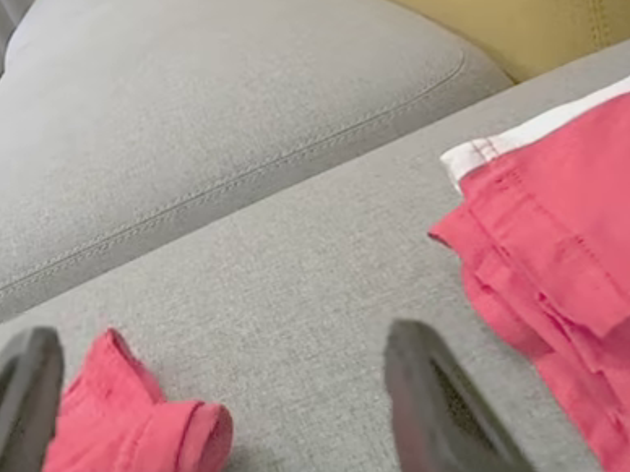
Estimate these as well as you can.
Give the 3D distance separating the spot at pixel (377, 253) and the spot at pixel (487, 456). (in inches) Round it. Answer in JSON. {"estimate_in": 9}
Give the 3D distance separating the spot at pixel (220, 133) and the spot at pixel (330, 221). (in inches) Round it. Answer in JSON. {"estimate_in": 11}
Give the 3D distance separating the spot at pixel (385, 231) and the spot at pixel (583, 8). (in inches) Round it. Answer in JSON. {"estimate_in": 13}
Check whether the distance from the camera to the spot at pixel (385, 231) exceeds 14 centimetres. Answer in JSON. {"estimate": true}
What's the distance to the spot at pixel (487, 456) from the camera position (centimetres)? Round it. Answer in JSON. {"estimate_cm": 9}
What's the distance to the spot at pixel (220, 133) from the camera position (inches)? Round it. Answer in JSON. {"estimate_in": 25}
